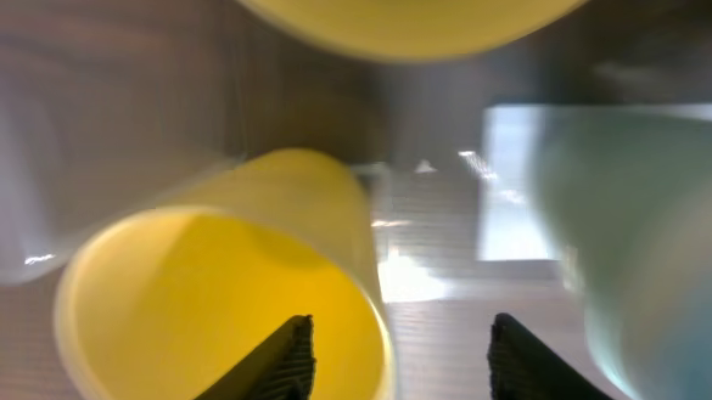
Distance from the claw tips to the yellow cup at pixel (155,353) is estimated at 7.2 cm.
